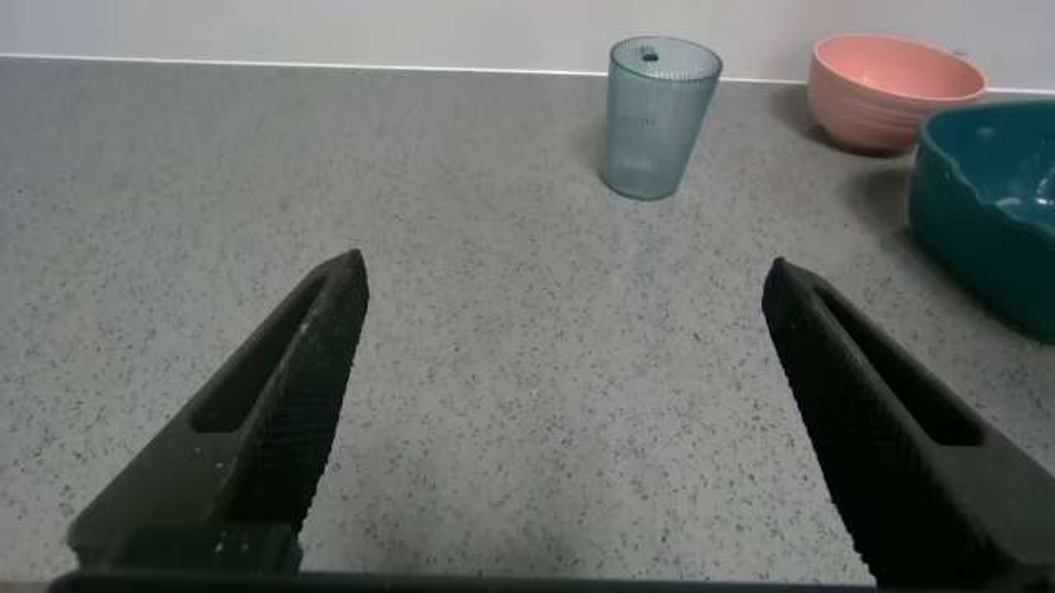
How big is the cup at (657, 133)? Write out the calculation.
True size ≈ 13.8 cm
Opposite edges: (649, 199), (669, 38)
Size in the image = √((669 - 649)² + (199 - 38)²) = 162 px
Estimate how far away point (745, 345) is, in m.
0.346
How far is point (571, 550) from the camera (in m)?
0.254
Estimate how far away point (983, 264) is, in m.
0.358
